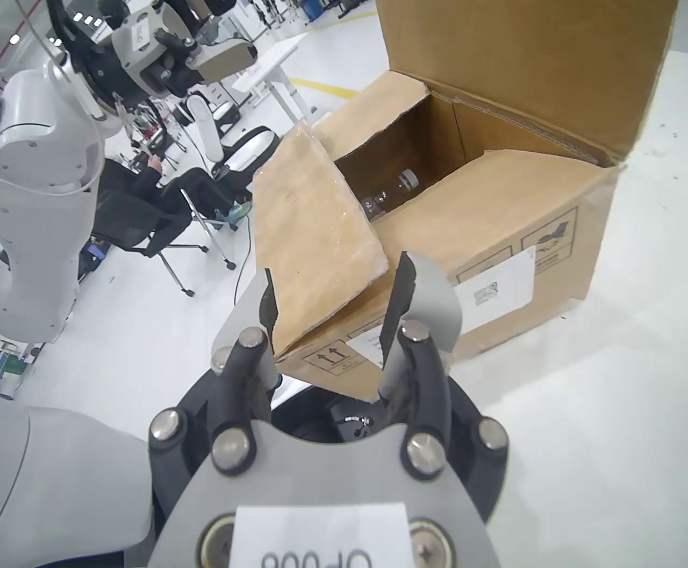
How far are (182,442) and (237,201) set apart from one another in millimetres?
2430

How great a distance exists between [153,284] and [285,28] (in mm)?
5604

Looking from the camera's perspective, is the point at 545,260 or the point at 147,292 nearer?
the point at 545,260

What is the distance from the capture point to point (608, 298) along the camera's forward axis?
0.21m

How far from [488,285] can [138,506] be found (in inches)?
20.28

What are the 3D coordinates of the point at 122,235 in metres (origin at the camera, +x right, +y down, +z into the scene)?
(-1.205, -0.226, 1.432)

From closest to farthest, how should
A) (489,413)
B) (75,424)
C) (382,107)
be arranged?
(489,413) < (382,107) < (75,424)

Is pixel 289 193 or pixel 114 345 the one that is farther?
pixel 114 345

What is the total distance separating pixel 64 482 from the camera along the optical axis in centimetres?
26.5

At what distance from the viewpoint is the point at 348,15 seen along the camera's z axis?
3.69 meters

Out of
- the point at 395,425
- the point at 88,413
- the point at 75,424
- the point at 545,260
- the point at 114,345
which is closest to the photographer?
the point at 395,425

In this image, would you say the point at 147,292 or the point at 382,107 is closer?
the point at 382,107

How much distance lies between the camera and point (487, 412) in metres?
0.22

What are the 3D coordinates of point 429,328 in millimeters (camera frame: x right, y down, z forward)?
(33, 19, 89)

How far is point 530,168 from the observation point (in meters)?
0.16

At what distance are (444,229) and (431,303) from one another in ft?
0.32

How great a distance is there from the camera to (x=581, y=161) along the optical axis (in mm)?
140

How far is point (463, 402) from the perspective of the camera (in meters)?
0.07

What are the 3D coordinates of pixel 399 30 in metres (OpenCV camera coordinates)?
(0.066, -0.247, 0.245)

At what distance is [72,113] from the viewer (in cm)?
22.2

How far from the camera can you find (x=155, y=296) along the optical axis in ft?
7.62

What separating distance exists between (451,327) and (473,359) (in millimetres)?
197

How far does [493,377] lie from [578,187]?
0.18 metres
